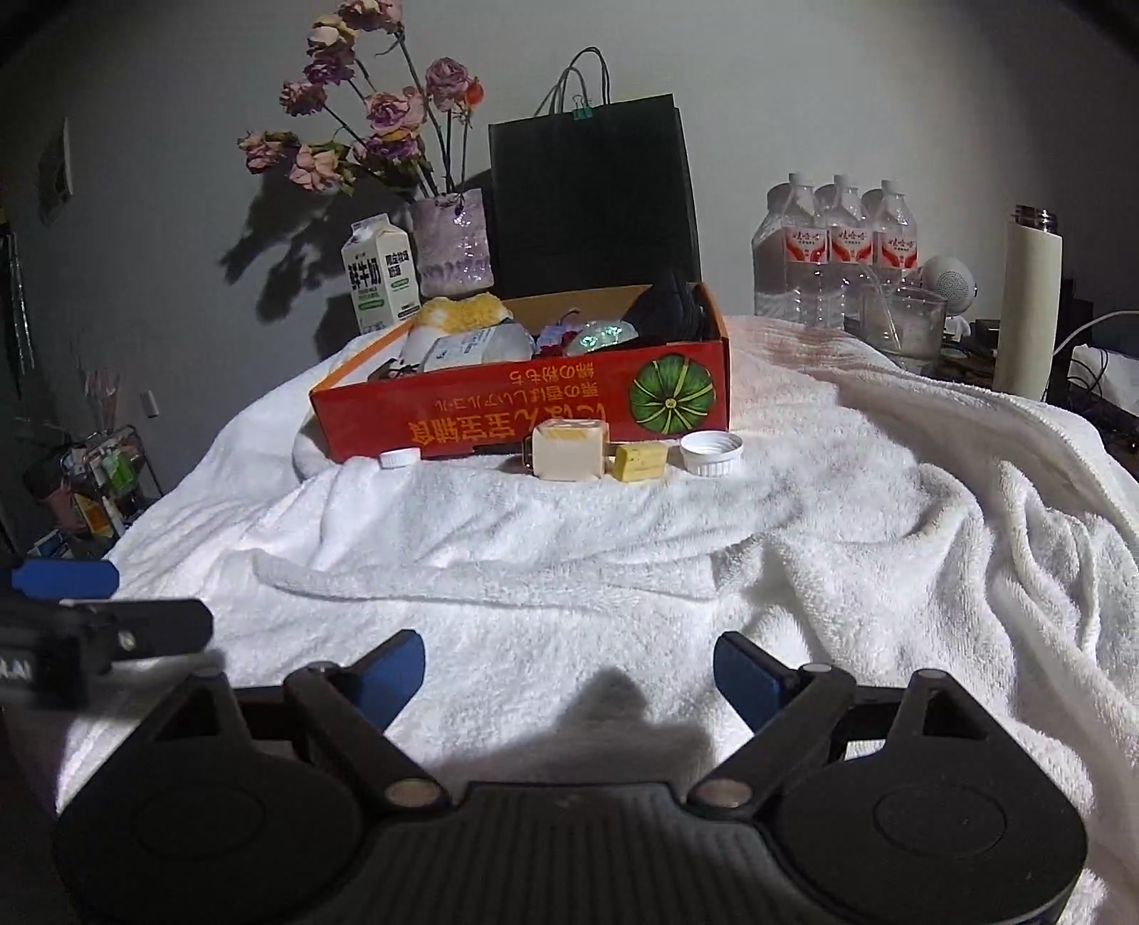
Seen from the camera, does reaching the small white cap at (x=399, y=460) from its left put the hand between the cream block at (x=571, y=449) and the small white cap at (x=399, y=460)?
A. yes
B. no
B.
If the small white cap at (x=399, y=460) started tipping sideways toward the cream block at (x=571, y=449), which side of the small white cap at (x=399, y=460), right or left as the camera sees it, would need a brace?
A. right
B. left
A.
